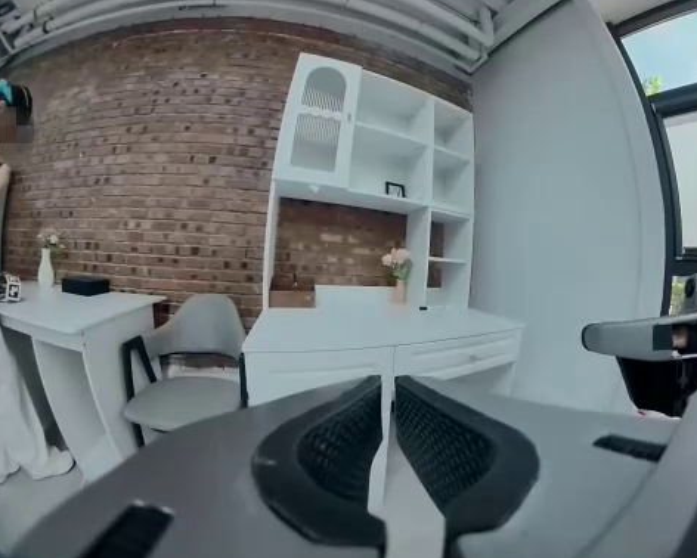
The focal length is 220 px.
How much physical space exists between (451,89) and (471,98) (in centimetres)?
21.6

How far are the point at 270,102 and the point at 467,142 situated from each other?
115.5cm

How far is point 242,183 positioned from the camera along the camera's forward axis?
1076mm

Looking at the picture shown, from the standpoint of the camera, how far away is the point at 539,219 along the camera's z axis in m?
0.93

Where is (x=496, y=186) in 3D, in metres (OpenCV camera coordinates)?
(0.960, -0.614, 1.192)

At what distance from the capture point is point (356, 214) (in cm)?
121.8

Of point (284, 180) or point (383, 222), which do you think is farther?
point (383, 222)

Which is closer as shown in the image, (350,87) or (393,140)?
(350,87)

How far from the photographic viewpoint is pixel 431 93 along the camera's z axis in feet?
4.18

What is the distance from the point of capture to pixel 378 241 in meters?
1.26

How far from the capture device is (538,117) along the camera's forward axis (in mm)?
845

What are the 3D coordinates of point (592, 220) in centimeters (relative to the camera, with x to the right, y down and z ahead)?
(113.3, -27.0, 65.1)

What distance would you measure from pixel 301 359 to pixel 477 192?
154.0cm

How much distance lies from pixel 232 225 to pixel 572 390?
6.269ft

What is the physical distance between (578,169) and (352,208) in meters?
1.25

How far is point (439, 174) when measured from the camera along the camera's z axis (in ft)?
4.05

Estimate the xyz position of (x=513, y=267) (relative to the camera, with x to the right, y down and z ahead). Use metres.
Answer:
(0.969, -0.059, 1.100)

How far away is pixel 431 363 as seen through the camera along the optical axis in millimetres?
645

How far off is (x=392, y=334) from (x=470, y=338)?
27.9 centimetres

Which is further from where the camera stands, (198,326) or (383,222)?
(383,222)

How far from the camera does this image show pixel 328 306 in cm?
104.2
